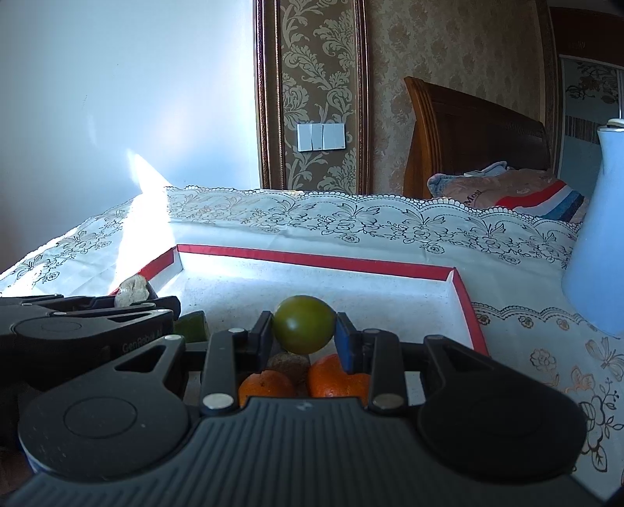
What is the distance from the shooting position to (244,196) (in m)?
0.610

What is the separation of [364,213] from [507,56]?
1891mm

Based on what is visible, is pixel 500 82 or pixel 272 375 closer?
pixel 272 375

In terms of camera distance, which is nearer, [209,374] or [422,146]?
[209,374]

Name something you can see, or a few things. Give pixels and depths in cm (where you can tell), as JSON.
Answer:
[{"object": "brown fruit", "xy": [289, 364], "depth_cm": 16.9}, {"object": "pale blue jug", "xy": [597, 249]}, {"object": "green round fruit", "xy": [303, 329], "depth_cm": 12.7}, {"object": "red-rimmed tray", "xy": [312, 258], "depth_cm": 29.6}]

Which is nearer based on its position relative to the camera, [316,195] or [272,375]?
[272,375]

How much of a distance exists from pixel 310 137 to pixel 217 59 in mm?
391

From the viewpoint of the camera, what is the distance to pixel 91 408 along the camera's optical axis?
0.043 meters

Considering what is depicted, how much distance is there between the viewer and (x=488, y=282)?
0.944ft

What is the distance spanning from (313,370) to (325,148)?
0.853 meters

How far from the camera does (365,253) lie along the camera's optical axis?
36.5 centimetres

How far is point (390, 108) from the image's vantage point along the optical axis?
1025 millimetres

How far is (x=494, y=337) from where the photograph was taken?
21.1cm

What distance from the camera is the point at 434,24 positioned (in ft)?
3.125

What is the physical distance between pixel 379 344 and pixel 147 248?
0.408m

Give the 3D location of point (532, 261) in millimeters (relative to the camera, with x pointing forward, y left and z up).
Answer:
(324, -330, -20)

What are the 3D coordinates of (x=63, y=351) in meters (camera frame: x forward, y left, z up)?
(0.066, 0.079, -0.034)

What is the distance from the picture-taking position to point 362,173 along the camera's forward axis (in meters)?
1.026
